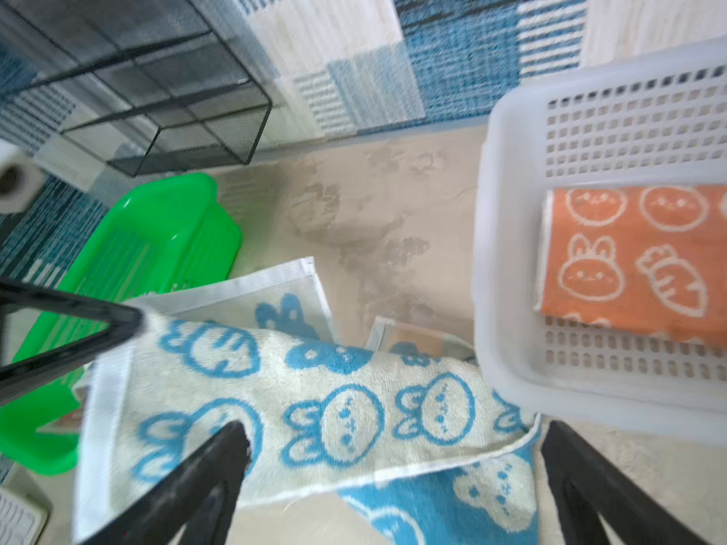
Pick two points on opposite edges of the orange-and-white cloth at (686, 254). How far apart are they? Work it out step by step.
True size ~ 13.2 cm
Edges: (686, 186), (686, 340)
Size in pixels = 340 - 186 = 154 px
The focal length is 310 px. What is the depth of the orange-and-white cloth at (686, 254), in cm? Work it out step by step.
Depth = focal length * true size / size in pixels = 310 * 13.2 / 154 = 26.6 cm
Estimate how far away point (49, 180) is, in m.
0.573
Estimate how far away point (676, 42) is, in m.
0.343
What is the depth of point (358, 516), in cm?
28.0
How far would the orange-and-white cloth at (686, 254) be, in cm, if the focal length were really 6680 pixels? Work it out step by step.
Depth = focal length * true size / size in pixels = 6680 * 13.2 / 154 = 572.6 cm
